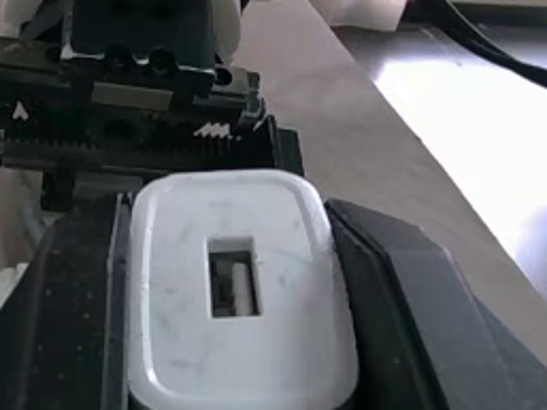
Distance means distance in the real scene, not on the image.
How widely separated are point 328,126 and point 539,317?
0.104 m

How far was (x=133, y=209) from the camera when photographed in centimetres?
9.5

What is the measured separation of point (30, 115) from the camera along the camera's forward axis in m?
0.197

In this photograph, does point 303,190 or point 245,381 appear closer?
point 245,381

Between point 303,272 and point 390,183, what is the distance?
214 millimetres

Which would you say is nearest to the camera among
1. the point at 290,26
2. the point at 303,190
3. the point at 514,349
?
the point at 514,349

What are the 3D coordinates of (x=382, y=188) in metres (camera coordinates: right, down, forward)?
(0.036, -0.006, 0.296)

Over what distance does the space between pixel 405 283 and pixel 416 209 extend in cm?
21.2

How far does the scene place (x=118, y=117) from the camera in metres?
0.199

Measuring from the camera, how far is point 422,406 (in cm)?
6.9

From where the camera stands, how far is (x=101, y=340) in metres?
0.071

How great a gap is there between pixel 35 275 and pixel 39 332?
1.0cm

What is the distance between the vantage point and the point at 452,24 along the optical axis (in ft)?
1.205

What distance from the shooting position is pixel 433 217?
0.287m

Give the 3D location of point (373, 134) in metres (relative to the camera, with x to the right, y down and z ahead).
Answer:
(0.036, -0.026, 0.318)

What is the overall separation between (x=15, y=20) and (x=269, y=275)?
154 mm

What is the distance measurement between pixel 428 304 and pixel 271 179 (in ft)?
0.095

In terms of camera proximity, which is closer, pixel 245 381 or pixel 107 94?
pixel 245 381

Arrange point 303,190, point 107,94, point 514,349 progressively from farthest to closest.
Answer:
point 107,94 > point 303,190 > point 514,349

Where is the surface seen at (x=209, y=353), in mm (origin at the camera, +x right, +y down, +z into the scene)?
(-6, 14, 80)

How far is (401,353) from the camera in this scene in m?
0.073

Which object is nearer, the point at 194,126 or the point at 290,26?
the point at 194,126

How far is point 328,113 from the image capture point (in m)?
0.327
